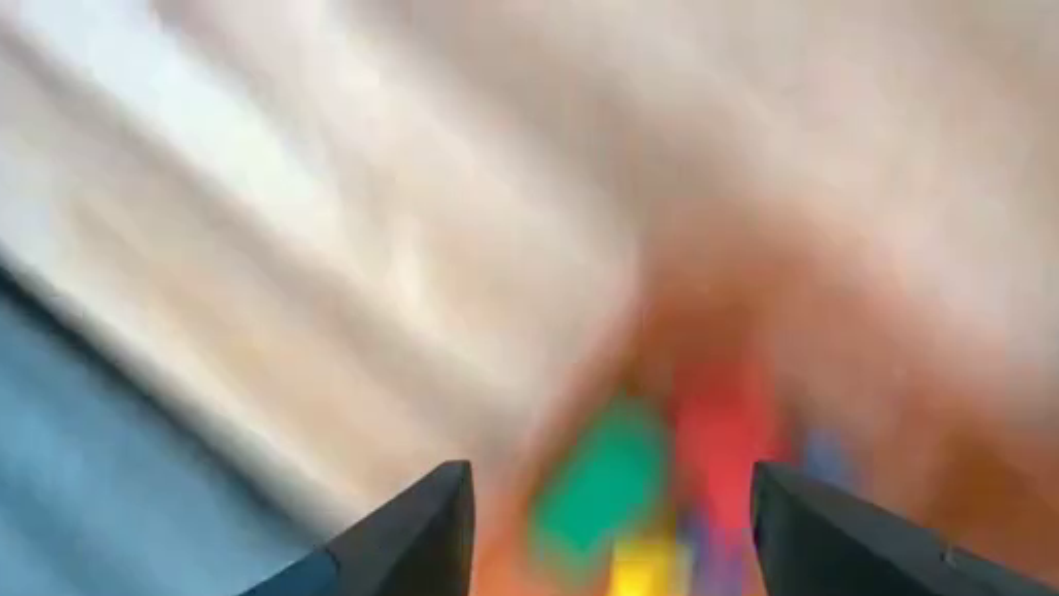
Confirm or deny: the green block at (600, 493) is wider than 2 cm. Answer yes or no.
yes
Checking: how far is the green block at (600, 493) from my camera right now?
0.249 m
